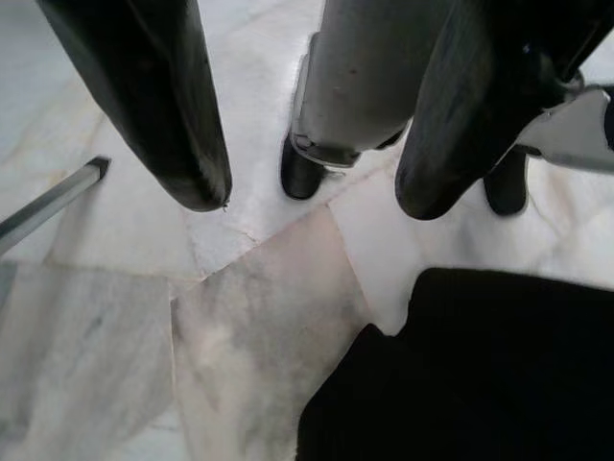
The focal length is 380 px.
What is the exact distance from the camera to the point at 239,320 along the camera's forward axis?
0.59m

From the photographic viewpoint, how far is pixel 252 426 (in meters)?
0.59

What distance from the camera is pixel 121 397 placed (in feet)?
1.88

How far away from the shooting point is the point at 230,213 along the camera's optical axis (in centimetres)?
60.4

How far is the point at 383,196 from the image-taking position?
62.7cm

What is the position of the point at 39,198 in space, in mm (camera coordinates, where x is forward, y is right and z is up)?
(471, -331, 48)

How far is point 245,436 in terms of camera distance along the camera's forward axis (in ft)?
1.92

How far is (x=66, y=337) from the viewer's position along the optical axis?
1.876 feet

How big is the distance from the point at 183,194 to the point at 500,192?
2.093 feet

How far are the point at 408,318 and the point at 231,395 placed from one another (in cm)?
29.4

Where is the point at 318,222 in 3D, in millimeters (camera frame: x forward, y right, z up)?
(614, 18, 24)

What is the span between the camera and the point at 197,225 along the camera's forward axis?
598 millimetres

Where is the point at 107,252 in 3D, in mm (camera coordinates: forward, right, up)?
(583, -305, -23)

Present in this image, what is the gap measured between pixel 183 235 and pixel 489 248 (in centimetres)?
49.6

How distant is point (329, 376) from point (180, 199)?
0.55m

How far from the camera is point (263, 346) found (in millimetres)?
595

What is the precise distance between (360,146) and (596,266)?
23.19 inches

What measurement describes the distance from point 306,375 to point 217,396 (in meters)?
0.14
